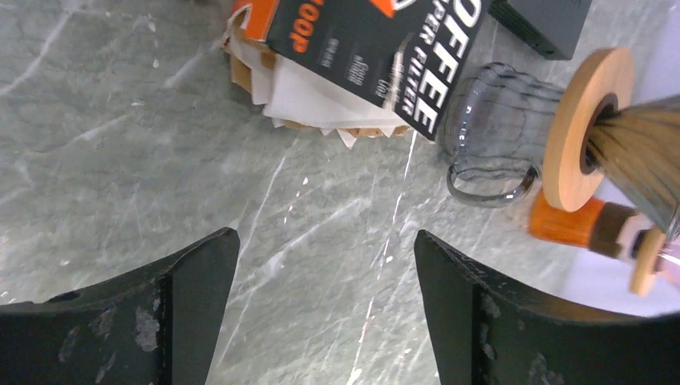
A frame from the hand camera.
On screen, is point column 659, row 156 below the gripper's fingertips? No.
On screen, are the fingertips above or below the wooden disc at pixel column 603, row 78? In the picture, the fingertips are below the wooden disc at pixel column 603, row 78.
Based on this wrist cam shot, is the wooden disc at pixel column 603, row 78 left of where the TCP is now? no
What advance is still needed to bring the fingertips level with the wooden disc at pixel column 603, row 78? 0.125 m from the fingertips.
